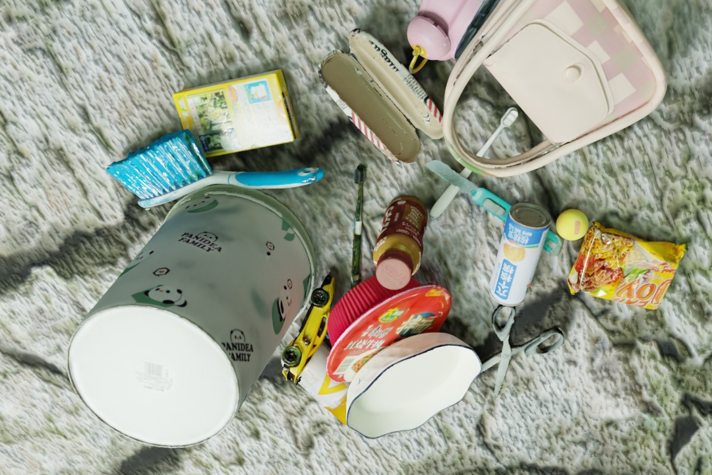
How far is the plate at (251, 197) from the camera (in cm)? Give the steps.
Opposite edges: (176, 202), (318, 263)
Actual size ≈ 21.9 cm
Size in pixels = √((318 − 176)² + (263 − 202)²) = 155 px
Focal length ≈ 600 px
Depth = focal length × actual size / size in pixels = 600 × 21.9 / 155 = 84.8 cm
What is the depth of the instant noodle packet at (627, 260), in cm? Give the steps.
Opposite edges: (578, 255), (672, 279)
Actual size ≈ 12.9 cm
Size in pixels = √((672 − 578)² + (279 − 255)²) = 97 px
Depth = focal length × actual size / size in pixels = 600 × 12.9 / 97 = 79.8 cm
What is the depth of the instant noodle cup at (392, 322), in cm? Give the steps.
Opposite edges: (326, 367), (450, 295)
Actual size ≈ 19.2 cm
Size in pixels = √((450 − 326)² + (367 − 295)²) = 143 px
Depth = focal length × actual size / size in pixels = 600 × 19.2 / 143 = 80.6 cm
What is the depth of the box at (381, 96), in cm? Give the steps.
Opposite edges: (349, 32), (439, 138)
Actual size ≈ 16.4 cm
Size in pixels = √((439 − 349)² + (138 − 32)²) = 139 px
Depth = focal length × actual size / size in pixels = 600 × 16.4 / 139 = 70.8 cm
